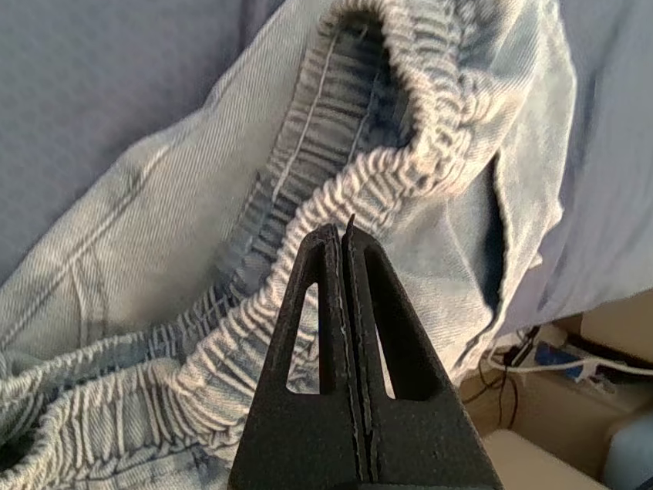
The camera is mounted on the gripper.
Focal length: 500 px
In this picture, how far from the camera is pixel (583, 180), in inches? About 17.4in.
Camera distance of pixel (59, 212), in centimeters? About 20.5cm.
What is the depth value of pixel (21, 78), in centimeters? About 18.8cm.
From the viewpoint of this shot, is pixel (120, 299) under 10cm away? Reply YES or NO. NO.
